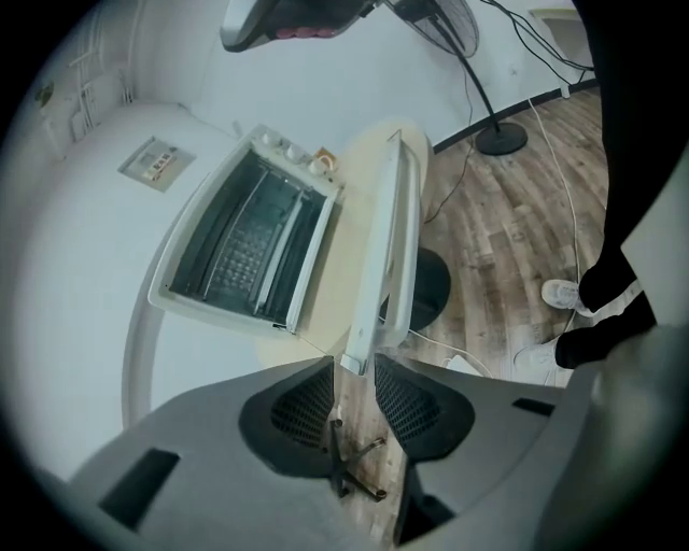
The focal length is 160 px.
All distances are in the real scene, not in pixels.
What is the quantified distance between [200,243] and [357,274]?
301mm

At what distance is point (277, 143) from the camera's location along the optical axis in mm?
286

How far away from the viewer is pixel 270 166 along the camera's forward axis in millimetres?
307

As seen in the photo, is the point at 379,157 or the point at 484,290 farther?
the point at 484,290

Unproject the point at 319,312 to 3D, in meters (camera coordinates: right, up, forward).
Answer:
(-0.055, -0.071, 0.299)

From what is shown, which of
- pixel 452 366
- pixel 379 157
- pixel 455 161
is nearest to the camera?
pixel 379 157

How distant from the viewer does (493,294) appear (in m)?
0.63

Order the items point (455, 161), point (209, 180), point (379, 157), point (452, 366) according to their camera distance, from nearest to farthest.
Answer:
point (209, 180), point (379, 157), point (452, 366), point (455, 161)

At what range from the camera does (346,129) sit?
3.636ft

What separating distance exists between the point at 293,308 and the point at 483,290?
867mm

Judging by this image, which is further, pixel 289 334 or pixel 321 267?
pixel 321 267

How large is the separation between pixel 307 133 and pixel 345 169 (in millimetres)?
1144

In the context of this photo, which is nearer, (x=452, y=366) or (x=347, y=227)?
(x=347, y=227)

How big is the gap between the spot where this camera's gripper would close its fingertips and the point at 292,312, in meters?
0.23

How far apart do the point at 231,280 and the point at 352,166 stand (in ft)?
1.70

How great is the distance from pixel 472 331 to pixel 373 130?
38.30 inches

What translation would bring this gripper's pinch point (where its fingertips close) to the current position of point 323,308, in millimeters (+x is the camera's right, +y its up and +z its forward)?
(-54, -8, 184)

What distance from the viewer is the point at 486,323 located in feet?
2.03

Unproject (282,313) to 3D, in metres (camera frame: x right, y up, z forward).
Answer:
(-0.139, -0.082, 0.323)

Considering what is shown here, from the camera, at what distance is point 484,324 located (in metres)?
0.62

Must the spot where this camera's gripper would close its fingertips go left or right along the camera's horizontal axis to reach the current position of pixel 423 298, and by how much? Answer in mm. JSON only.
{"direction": "right", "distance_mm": 390}

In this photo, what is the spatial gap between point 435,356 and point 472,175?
1216mm

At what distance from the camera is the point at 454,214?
3.025 feet

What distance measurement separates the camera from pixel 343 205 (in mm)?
388

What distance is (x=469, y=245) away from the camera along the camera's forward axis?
79.9cm

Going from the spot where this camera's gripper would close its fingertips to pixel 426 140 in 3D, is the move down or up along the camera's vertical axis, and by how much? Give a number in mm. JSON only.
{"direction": "up", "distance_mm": 292}

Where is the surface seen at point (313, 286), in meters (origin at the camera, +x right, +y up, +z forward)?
(-0.076, -0.026, 0.349)
